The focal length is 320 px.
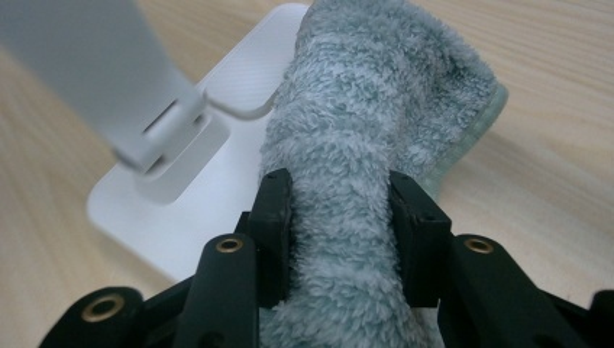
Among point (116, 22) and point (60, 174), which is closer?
point (116, 22)

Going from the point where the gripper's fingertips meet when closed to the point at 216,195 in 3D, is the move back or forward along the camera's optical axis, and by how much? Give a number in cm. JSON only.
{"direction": "forward", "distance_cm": 3.9}

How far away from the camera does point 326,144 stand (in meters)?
0.084

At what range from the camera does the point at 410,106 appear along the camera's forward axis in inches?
3.70

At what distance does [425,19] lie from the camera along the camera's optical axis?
0.307 feet

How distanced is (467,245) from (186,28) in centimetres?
23.5

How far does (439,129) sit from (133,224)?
5.41 inches

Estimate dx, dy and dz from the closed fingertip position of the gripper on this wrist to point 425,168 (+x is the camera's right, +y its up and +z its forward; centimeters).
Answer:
(2.9, 0.8, -1.3)

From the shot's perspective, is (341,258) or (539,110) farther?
(539,110)

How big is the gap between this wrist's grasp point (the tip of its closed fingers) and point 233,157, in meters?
0.069

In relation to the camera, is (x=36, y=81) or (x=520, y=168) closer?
(x=520, y=168)

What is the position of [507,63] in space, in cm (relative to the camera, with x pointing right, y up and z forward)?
(11.8, 6.5, 18.4)

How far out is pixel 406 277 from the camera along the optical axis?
0.227ft

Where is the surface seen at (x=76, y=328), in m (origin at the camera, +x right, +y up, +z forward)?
(-0.036, -0.024, 0.048)

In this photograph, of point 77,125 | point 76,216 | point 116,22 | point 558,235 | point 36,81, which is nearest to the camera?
point 116,22

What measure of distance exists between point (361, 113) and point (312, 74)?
21 millimetres

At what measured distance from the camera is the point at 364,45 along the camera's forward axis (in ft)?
0.307

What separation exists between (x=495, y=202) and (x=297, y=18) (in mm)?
151

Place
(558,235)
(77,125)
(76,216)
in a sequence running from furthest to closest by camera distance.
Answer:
(77,125)
(76,216)
(558,235)

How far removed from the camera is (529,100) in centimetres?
16.8

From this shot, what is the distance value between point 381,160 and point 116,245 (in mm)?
127

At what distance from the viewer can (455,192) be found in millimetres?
143

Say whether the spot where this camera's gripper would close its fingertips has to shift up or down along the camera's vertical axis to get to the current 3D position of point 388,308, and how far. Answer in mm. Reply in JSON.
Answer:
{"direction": "down", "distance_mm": 21}

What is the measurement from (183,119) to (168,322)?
9.1cm

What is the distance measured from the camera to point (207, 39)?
21.7cm

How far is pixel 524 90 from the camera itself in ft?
0.562

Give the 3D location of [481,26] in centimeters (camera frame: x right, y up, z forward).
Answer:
(11.4, 9.5, 20.3)
